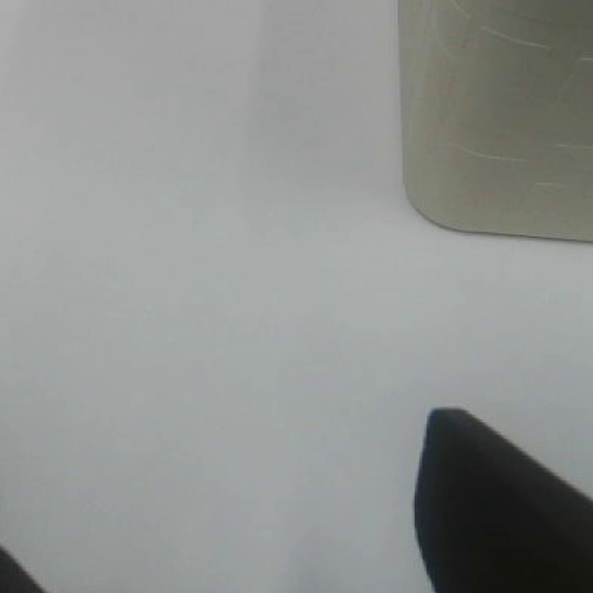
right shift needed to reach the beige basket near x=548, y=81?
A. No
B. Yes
B
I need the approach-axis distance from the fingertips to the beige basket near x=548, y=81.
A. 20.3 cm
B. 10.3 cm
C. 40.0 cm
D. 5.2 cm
A
